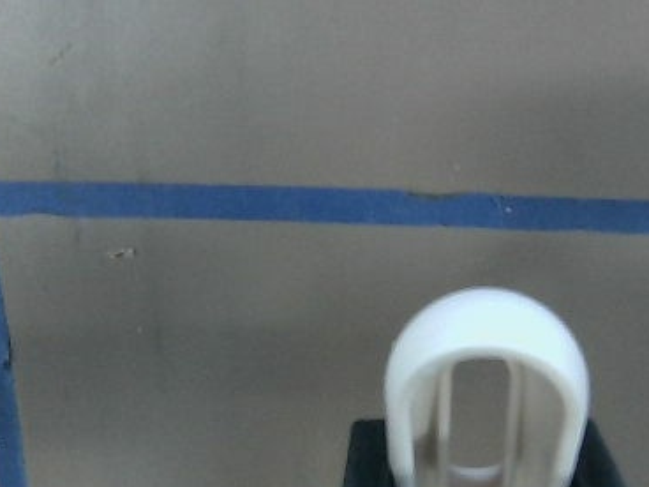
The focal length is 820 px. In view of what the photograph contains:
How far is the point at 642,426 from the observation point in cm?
22.5

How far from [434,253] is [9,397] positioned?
0.129 meters

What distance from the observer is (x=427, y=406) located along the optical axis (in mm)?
139

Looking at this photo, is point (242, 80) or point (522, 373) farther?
point (242, 80)

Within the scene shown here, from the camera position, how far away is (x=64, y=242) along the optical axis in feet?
0.760

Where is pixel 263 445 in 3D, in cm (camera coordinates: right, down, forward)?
(-1.8, 5.9, 23.9)

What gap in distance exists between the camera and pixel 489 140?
212 millimetres

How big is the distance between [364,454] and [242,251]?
0.100 meters

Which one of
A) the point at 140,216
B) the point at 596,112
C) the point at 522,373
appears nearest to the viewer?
the point at 522,373

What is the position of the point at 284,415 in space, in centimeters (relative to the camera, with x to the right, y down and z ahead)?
(-1.1, 5.0, 23.6)

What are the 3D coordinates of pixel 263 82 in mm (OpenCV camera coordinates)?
(-15, -42, 216)

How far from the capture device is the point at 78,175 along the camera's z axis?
0.227 m

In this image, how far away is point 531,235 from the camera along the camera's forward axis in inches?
8.52

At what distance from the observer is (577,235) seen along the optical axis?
21.5cm

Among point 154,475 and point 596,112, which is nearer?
point 596,112

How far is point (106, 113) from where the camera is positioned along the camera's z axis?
8.75 inches

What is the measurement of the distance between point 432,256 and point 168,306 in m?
0.075

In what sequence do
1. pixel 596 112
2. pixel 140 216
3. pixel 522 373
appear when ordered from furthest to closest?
pixel 140 216 > pixel 596 112 > pixel 522 373

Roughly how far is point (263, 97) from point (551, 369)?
12.0 centimetres

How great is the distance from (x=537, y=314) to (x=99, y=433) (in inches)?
6.20

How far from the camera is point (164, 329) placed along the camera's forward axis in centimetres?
23.4

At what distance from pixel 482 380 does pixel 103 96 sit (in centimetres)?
12.9

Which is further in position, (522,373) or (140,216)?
(140,216)
